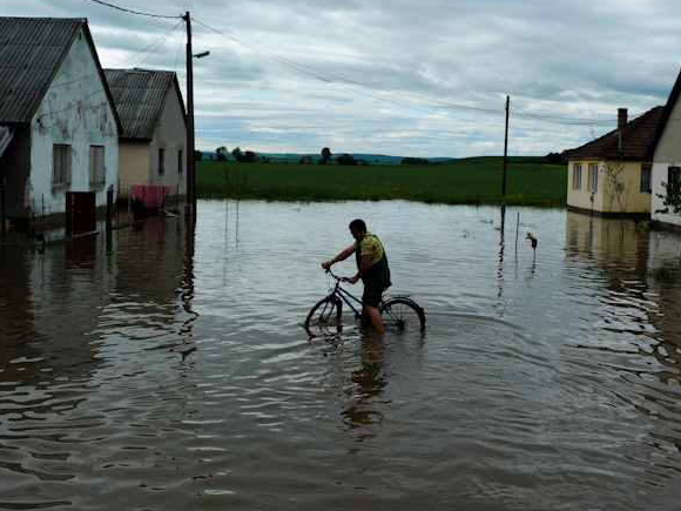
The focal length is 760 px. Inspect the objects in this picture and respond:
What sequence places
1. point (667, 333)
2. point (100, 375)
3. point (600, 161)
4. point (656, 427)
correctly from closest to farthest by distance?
point (656, 427), point (100, 375), point (667, 333), point (600, 161)

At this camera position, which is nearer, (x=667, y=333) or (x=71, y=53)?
(x=667, y=333)

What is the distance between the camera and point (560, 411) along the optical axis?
7.28 metres

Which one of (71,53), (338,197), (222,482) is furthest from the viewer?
(338,197)

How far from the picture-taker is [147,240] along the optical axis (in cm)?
2286

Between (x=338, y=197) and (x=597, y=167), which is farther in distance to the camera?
(x=338, y=197)

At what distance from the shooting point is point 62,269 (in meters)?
16.4

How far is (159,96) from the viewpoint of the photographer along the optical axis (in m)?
37.0

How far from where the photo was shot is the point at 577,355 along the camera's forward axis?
939cm

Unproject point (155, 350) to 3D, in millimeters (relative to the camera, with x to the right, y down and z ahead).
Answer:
(-2222, 1141, 9547)

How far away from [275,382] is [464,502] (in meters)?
3.23

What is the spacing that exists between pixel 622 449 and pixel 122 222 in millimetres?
24092

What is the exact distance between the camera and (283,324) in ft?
36.3

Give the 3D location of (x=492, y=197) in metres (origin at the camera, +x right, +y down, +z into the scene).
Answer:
(10.09, -3.81, 49.91)

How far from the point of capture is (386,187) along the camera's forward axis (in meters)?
61.8

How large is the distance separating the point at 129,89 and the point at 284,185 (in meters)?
24.3

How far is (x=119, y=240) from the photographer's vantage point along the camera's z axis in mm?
22836

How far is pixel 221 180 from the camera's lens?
2590 inches

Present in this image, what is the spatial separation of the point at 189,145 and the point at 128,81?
8186mm

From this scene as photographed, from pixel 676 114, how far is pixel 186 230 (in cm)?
1942

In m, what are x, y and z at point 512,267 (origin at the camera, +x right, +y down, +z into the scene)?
(4.04, 0.28, 17.68)

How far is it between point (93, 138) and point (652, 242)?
20261 millimetres

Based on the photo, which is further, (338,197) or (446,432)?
(338,197)
